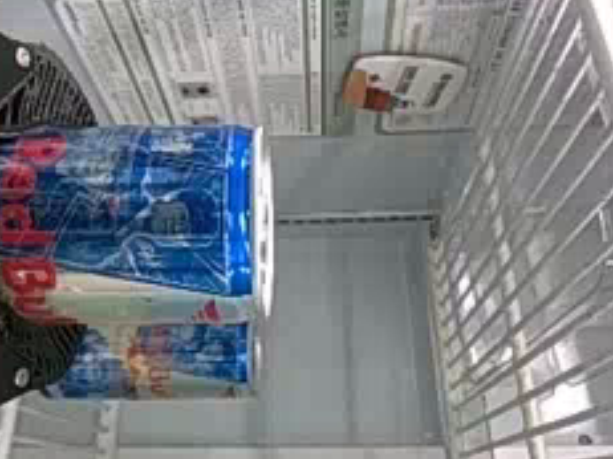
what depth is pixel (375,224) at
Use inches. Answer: It's about 20.7 inches away.
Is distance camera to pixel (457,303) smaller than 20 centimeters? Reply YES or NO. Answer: NO
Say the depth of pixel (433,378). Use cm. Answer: I'd say 49.8 centimeters.
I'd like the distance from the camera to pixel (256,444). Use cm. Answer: I'd say 47.3 centimeters.
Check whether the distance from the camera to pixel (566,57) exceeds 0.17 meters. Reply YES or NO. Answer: YES
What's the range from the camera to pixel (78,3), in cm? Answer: 29.0 centimeters.
